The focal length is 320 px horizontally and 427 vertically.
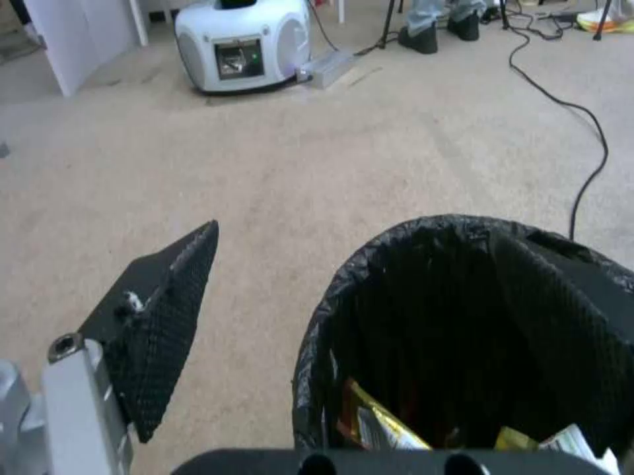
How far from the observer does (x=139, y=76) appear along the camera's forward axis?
54.47 inches

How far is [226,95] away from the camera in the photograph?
1.179 metres

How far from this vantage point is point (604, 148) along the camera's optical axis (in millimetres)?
790

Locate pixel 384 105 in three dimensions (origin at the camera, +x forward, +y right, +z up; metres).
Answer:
(1.033, 0.226, 0.322)

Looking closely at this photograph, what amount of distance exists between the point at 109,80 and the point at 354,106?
109.5 cm

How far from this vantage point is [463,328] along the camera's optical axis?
0.797 feet

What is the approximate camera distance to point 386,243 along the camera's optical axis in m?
0.215

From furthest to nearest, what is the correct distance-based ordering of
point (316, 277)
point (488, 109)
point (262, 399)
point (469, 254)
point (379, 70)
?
point (379, 70) > point (488, 109) > point (316, 277) > point (262, 399) > point (469, 254)

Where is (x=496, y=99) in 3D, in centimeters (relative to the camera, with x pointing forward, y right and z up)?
(100.7, 57.7, 33.0)

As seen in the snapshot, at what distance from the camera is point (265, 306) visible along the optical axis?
55.0 centimetres

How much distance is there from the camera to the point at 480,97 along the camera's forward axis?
40.51 inches

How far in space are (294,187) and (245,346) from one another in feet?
1.154

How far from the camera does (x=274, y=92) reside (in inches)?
45.60

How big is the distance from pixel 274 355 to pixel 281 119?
2.222 feet

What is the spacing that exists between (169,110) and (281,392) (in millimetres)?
965

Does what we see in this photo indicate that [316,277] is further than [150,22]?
No

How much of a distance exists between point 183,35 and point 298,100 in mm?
427

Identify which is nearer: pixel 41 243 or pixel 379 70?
pixel 41 243

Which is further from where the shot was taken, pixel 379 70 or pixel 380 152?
pixel 379 70

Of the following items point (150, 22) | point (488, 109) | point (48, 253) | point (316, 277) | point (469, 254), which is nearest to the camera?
point (469, 254)

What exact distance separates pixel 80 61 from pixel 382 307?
167.8cm

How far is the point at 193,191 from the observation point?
31.38 inches

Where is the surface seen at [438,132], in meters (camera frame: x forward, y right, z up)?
(0.896, 0.346, 0.223)
